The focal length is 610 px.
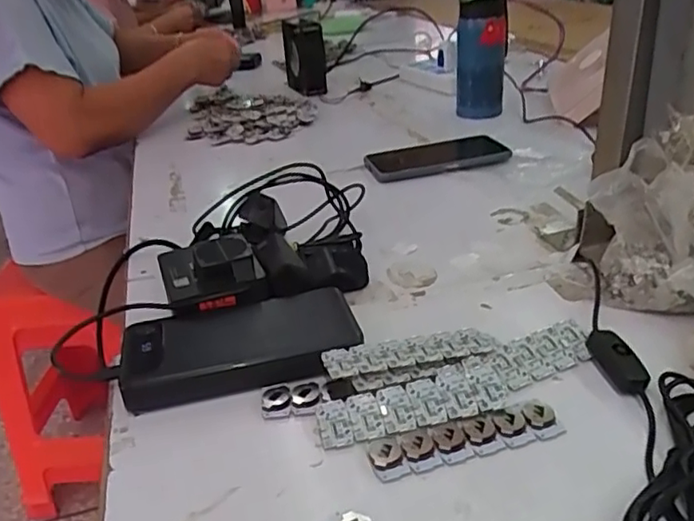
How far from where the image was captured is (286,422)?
0.358 m

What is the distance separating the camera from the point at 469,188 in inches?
26.22

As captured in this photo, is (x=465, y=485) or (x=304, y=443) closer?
(x=465, y=485)

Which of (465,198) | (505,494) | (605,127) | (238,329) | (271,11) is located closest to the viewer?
(505,494)

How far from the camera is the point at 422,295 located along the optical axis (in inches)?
18.75

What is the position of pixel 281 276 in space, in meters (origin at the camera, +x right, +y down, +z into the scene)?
(-0.048, 0.011, 0.445)

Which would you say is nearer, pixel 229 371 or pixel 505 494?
pixel 505 494

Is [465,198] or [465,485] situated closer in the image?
[465,485]

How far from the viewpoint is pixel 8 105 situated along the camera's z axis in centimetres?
85.4

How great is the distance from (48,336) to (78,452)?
10.93 inches

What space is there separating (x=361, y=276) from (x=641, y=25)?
0.272 meters

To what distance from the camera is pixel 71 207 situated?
0.969 m

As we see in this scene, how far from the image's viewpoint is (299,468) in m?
0.327

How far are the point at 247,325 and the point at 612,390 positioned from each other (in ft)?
0.759

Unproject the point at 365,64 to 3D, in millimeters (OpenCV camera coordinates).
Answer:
(42, -460, 1432)

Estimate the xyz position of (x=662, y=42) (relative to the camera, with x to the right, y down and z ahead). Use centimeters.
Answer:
(22.2, -15.3, 44.2)

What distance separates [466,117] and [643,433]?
639 millimetres

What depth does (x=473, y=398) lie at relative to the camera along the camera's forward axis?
1.155 feet

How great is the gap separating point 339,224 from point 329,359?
20.6cm

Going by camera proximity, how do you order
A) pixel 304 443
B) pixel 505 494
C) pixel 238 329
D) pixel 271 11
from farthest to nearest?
pixel 271 11 > pixel 238 329 > pixel 304 443 > pixel 505 494

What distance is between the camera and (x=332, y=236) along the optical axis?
0.539m

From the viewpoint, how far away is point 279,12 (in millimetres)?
2512

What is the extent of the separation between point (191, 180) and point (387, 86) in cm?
42.4
